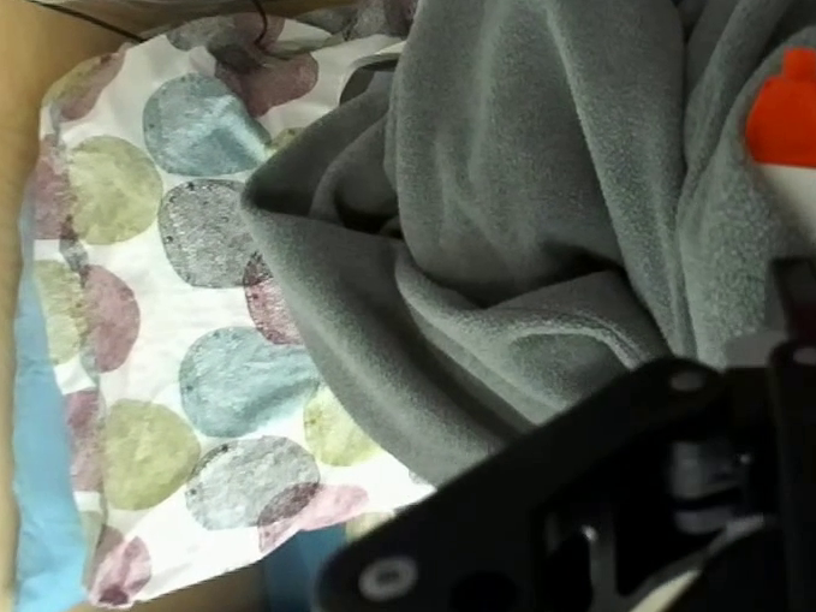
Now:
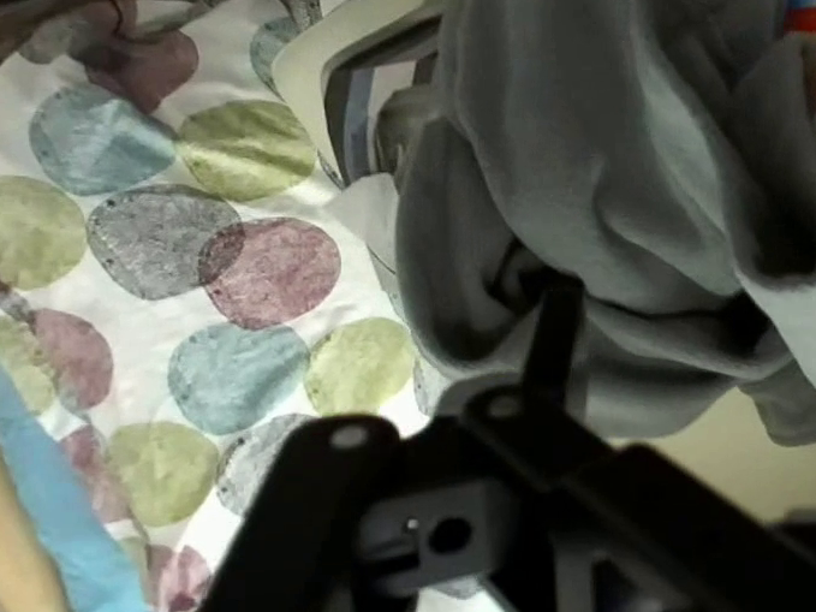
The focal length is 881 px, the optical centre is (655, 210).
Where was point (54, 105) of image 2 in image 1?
[177, 86]
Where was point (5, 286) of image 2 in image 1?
[74, 236]
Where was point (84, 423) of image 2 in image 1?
[93, 385]
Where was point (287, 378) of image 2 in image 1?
[290, 399]
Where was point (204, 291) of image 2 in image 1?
[244, 292]
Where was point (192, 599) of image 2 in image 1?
[126, 595]
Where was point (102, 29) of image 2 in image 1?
[245, 35]
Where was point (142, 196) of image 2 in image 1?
[220, 188]
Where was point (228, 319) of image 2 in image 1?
[256, 325]
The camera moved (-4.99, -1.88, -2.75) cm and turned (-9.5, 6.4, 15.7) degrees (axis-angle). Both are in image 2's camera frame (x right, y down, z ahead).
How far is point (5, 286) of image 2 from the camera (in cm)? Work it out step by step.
Same point in image 1: (74, 236)
Lens distortion: small
Without the rotation = (74, 236) rotated by (9.5, -6.4, -15.7) degrees = (-62, 271)
Disparity in x = -62 - 5 = -67 px
Pixels from centre = -62 - 655 = -717 px
Depth = (focal length * move right - pixels from centre * move ahead) / disparity = (881 * (-4.99) - (-717) * (-2.75)) / (-67) = (-4396.19 - 1971.75) / (-67) = -6367.94 / (-67) = 95.0 cm
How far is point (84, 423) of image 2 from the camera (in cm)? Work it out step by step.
Same point in image 1: (93, 385)
Lens distortion: small
Without the rotation = (93, 385) rotated by (9.5, -6.4, -15.7) degrees = (21, 410)
Disparity in x = 21 - 84 = -63 px
Pixels from centre = 21 - 655 = -634 px
Depth = (focal length * move right - pixels from centre * move ahead) / disparity = (881 * (-4.99) - (-634) * (-2.75)) / (-63) = (-4396.19 - 1743.5) / (-63) = -6139.69 / (-63) = 97.5 cm
